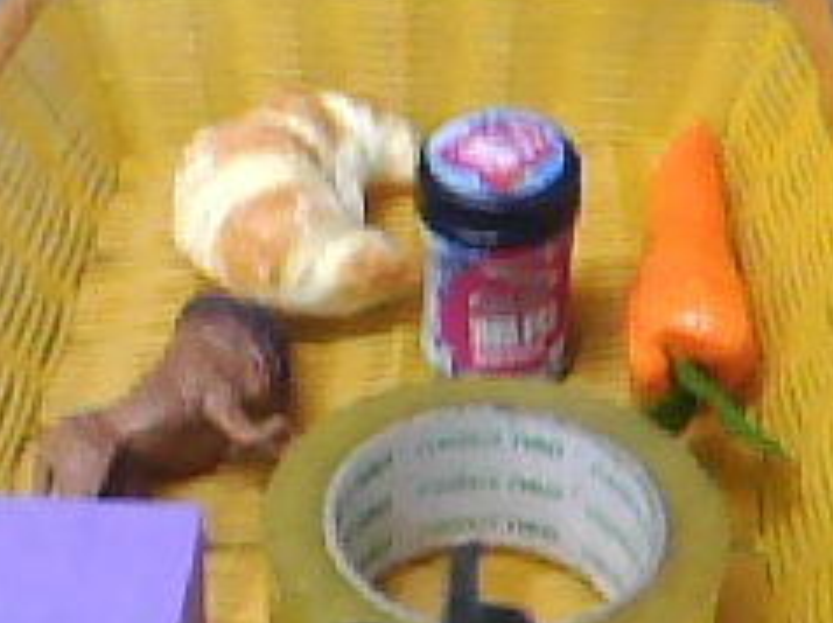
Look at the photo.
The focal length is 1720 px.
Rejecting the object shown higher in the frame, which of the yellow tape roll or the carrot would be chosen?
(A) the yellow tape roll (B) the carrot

A

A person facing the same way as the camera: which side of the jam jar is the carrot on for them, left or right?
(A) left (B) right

B

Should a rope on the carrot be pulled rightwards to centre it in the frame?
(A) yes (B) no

B

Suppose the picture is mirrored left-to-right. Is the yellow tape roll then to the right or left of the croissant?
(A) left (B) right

A

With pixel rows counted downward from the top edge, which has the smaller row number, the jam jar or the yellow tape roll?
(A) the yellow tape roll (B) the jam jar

B

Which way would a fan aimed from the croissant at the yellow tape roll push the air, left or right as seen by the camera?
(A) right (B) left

A

